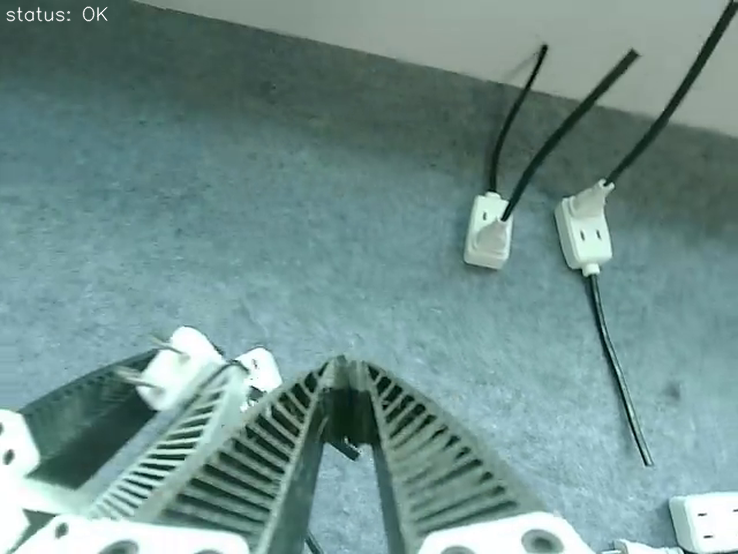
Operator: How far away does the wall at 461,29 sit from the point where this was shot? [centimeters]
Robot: ~40.6 centimeters
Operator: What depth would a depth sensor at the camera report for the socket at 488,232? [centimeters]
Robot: ~36.6 centimeters
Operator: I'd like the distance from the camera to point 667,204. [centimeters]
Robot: ~40.1 centimeters
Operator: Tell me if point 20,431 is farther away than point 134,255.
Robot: no
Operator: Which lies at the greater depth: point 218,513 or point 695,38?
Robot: point 695,38
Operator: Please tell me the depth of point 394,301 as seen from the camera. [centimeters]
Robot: ~36.4 centimeters
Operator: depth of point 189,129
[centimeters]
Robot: ~40.8 centimeters
